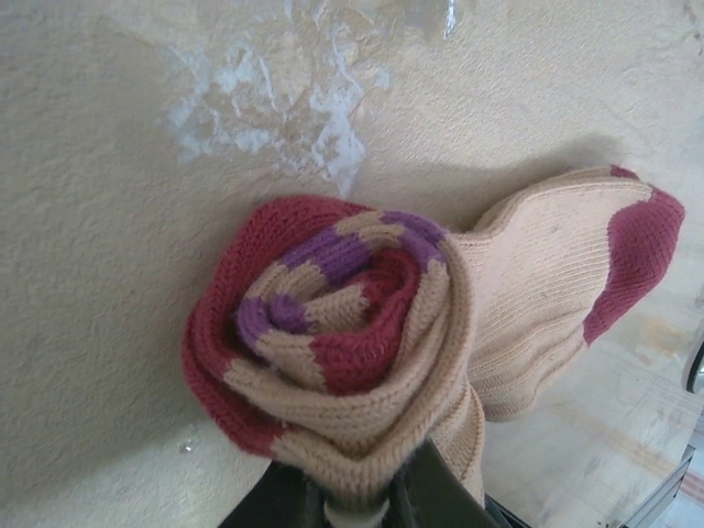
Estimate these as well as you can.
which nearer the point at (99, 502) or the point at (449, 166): The point at (99, 502)
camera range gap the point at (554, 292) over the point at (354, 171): 55 millimeters
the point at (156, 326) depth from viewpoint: 81 millimeters
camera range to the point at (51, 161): 64 millimeters
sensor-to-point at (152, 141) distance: 71 millimeters
